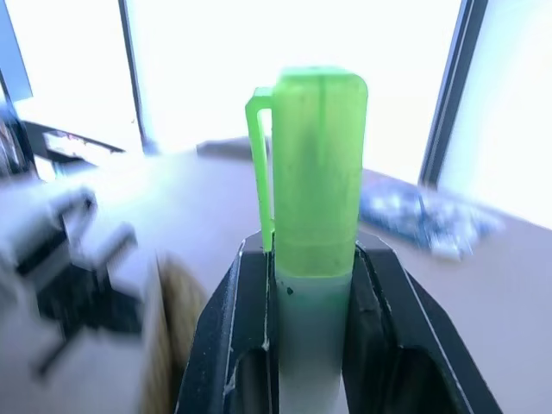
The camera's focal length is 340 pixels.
Of the two, pixel x=454, y=129 and pixel x=487, y=240, which is closest to the camera?
Pixel x=487, y=240
Is pixel x=460, y=118 farther from the camera than pixel x=328, y=257, or is it the other way around?
Pixel x=460, y=118
What distance separates pixel x=268, y=217 from the camera (metres)?
About 0.076 meters
i need the depth for pixel x=359, y=308
(Unit: metres)
About 0.064 meters
Can you tell how far pixel x=494, y=244 is from the camera (metres)?
About 0.504 meters
Between pixel x=487, y=240 and pixel x=359, y=308, what's the distance (metres)?
About 0.546 meters
How far apart, point to point, are pixel x=494, y=244 and pixel x=460, y=118 (metres)?
About 0.361 meters
